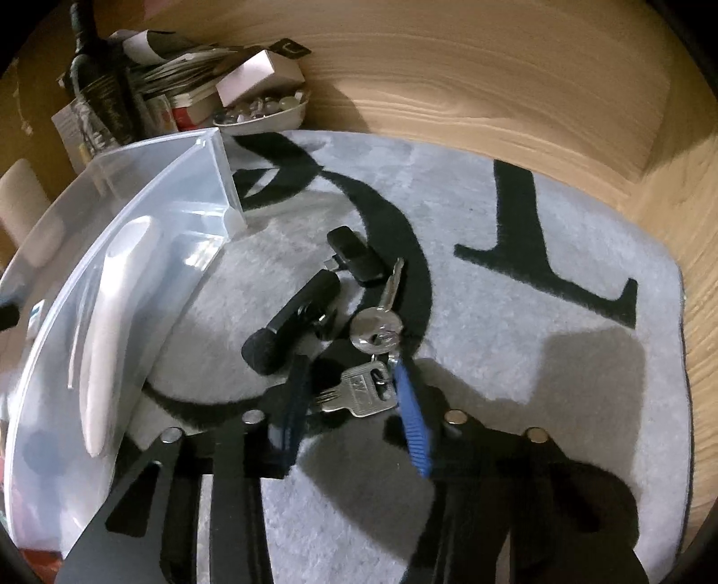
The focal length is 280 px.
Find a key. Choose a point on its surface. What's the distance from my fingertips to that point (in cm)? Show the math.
Where the fingertips would meet: at (354, 375), depth ≈ 12.9 cm
Key: at (365, 392), depth ≈ 11.4 cm
Forward = object depth − fingertip depth = 11.4 − 12.9 = -1.5 cm
Right of the fingertips ≈ 0.4 cm
Down from the fingertips ≈ 0.4 cm
Straight-line distance = √(forward² + right² + down²) = √((-1.5)² + 0.4² + 0.4²) = 1.6 cm
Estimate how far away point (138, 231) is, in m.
0.130
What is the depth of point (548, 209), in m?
0.185
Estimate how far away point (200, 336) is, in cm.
13.3
